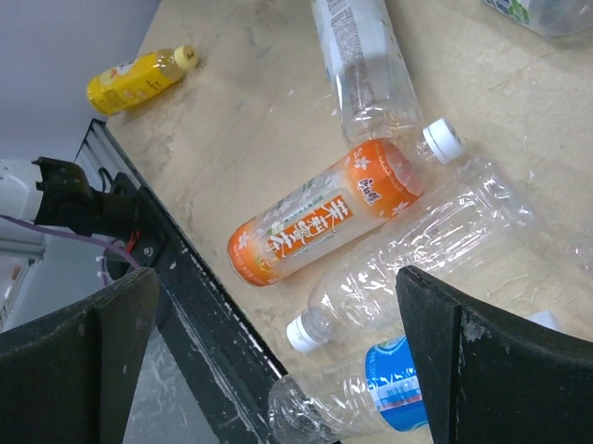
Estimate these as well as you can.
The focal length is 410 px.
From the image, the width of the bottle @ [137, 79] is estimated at 2.3 in.
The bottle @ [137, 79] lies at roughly 23.4 in from the camera.
